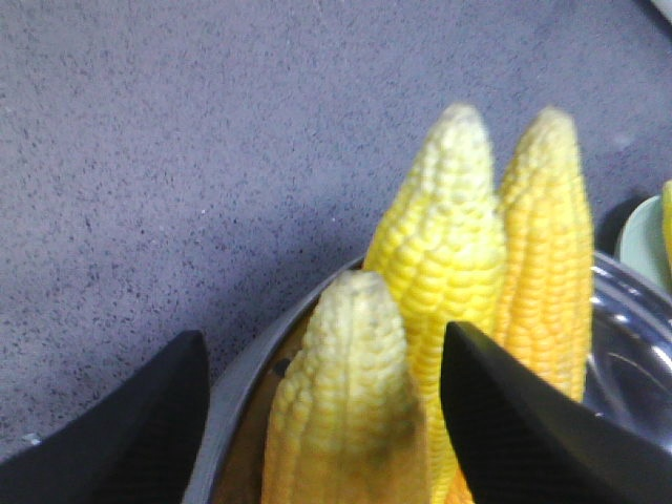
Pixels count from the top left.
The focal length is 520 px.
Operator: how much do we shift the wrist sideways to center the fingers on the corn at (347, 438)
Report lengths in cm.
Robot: right 0.5
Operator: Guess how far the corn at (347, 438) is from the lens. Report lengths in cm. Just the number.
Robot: 12.1
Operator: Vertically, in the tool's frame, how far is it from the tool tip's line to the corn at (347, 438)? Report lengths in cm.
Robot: down 1.6
